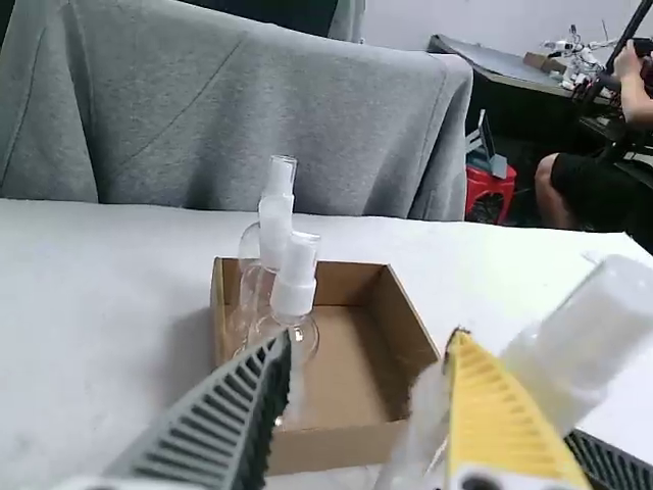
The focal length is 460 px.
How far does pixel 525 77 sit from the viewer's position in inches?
72.83

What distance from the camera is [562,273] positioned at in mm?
544

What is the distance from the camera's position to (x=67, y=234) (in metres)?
0.42

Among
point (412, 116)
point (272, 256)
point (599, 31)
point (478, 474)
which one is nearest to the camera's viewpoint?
point (478, 474)

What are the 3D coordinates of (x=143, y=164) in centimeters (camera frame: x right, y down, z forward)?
(-19.3, -8.6, 48.5)

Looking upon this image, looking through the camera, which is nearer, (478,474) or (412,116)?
(478,474)

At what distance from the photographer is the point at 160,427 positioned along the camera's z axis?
0.09 meters

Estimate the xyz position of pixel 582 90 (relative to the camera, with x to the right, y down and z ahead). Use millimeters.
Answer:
(1034, -637, 1880)

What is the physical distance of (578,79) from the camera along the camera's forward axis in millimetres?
1902

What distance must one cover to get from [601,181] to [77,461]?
163.3cm

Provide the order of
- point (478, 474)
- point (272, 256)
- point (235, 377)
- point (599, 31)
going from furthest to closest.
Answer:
point (599, 31), point (272, 256), point (235, 377), point (478, 474)

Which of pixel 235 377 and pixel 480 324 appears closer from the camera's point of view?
pixel 235 377

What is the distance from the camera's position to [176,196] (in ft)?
1.67

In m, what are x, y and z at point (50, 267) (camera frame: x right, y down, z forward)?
(-0.231, 0.017, 0.386)

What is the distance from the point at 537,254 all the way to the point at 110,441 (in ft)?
1.63

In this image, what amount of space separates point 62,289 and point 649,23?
2244 millimetres

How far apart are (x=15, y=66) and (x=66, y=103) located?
50 millimetres

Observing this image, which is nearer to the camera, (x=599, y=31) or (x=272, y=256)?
(x=272, y=256)

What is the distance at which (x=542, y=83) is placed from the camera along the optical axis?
182.7cm

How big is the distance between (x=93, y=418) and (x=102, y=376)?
3.2 centimetres

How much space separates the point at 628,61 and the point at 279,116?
1649mm

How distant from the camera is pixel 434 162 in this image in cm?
59.1

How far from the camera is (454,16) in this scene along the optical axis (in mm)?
2254
